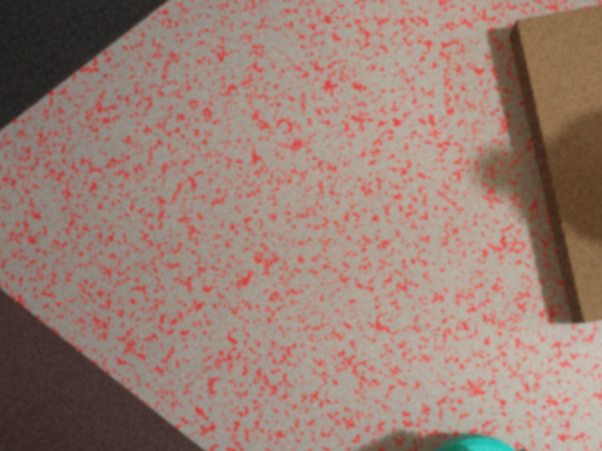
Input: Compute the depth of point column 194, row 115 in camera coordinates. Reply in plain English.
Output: Point column 194, row 115 lies at roughly 57.8 centimeters from the camera.
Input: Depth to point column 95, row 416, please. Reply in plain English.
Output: The scene depth at point column 95, row 416 is 44.1 centimeters.
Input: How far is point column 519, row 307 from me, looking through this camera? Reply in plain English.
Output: The estimated depth of point column 519, row 307 from the camera is 53.2 centimeters.
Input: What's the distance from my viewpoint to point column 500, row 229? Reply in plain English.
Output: Looking through the camera, point column 500, row 229 is about 54.3 centimeters away.
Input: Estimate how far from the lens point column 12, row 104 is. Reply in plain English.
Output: Measured from the camera, point column 12, row 104 is 58.5 centimeters away.
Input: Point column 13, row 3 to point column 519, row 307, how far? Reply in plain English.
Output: The actual distance between point column 13, row 3 and point column 519, row 307 is close to 46.6 centimeters.
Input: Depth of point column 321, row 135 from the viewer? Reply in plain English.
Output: Point column 321, row 135 sits 56.6 centimeters from the camera.
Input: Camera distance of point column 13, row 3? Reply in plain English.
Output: The z-distance from the camera to point column 13, row 3 is 60.0 centimeters.
